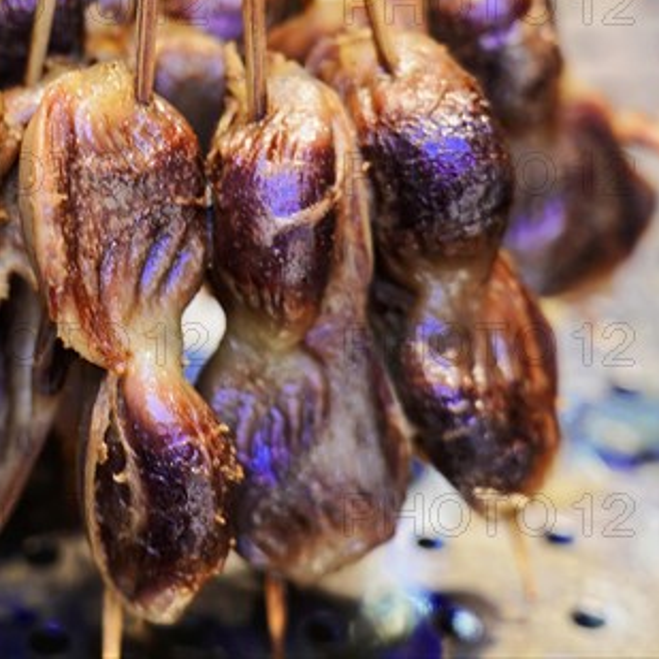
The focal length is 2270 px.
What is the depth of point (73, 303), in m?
0.327
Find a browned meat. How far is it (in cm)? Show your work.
Pixel: (133, 327)
Endpoints: (94, 67), (175, 617)
Size in pixels = √((175 − 94)² + (617 − 67)²) = 556 px
True size ≈ 8.0 cm
Depth = focal length × true size / size in pixels = 2270 × 8.0 / 556 = 32.7 cm
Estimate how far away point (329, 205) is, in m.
0.336
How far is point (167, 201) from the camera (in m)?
0.331
